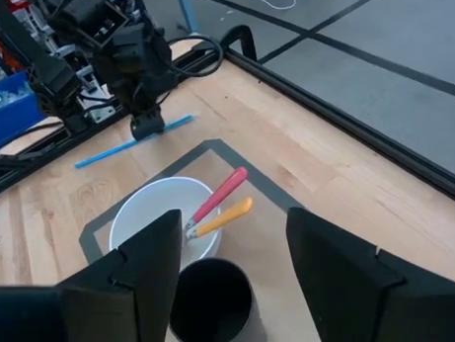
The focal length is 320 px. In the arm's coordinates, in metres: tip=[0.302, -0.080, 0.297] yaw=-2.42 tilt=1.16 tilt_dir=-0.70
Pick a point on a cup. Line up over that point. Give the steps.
Cup: pixel (213, 311)
Going straight down, the gripper lands: below the picture
Error right in the picture ≈ -0.083 m
Error up in the picture ≈ 0.063 m
Picture right, in the arm's axes = (cos(yaw), sin(yaw)) = (cos(-2.42), sin(-2.42)) = (-0.751, -0.661)
Picture up, in the arm's axes = (-sin(yaw), cos(yaw)) = (0.661, -0.751)
Move = error right * picture right + error up * picture up = -0.083 * (-0.751, -0.661) + 0.063 * (0.661, -0.751) = (0.104, 0.008) m
Goal = tip + move = (0.302, -0.080) + (0.104, 0.008) = (0.406, -0.072) m
Length of the move = sqrt(0.104^2 + 0.008^2) = 0.104 m
Lined up before the move (within 0.02 m)? 0.104 >= 0.02, so no
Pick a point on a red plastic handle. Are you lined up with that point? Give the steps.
Red plastic handle: pixel (237, 178)
Going straight down, the gripper lands: below the picture
Error right in the picture ≈ -0.033 m
Error up in the picture ≈ 0.188 m
Picture right, in the arm's axes = (cos(yaw), sin(yaw)) = (cos(-2.42), sin(-2.42)) = (-0.751, -0.661)
Picture up, in the arm's axes = (-sin(yaw), cos(yaw)) = (0.661, -0.751)
Move = error right * picture right + error up * picture up = -0.033 * (-0.751, -0.661) + 0.188 * (0.661, -0.751) = (0.149, -0.119) m
Goal = tip + move = (0.302, -0.080) + (0.149, -0.119) = (0.451, -0.199) m
Length of the move = sqrt(0.149^2 + (-0.119)^2) = 0.191 m
Lined up (within 0.02 m)? 0.191 >= 0.02, so no
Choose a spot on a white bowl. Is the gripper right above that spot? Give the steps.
White bowl: pixel (180, 193)
Going straight down, the gripper lands: below the picture
Error right in the picture ≈ -0.126 m
Error up in the picture ≈ 0.228 m
Picture right, in the arm's axes = (cos(yaw), sin(yaw)) = (cos(-2.42), sin(-2.42)) = (-0.751, -0.661)
Picture up, in the arm's axes = (-sin(yaw), cos(yaw)) = (0.661, -0.751)
Move = error right * picture right + error up * picture up = -0.126 * (-0.751, -0.661) + 0.228 * (0.661, -0.751) = (0.245, -0.088) m
Goal = tip + move = (0.302, -0.080) + (0.245, -0.088) = (0.547, -0.168) m
Length of the move = sqrt(0.245^2 + (-0.088)^2) = 0.260 m
Lined up (within 0.02 m)? 0.260 >= 0.02, so no
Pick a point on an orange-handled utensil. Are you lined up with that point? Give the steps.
Orange-handled utensil: pixel (242, 208)
Going straight down, the gripper lands: below the picture
Error right in the picture ≈ -0.030 m
Error up in the picture ≈ 0.141 m
Picture right, in the arm's axes = (cos(yaw), sin(yaw)) = (cos(-2.42), sin(-2.42)) = (-0.751, -0.661)
Picture up, in the arm's axes = (-sin(yaw), cos(yaw)) = (0.661, -0.751)
Move = error right * picture right + error up * picture up = -0.030 * (-0.751, -0.661) + 0.141 * (0.661, -0.751) = (0.116, -0.086) m
Goal = tip + move = (0.302, -0.080) + (0.116, -0.086) = (0.418, -0.166) m
Length of the move = sqrt(0.116^2 + (-0.086)^2) = 0.144 m
Lined up (within 0.02 m)? 0.144 >= 0.02, so no
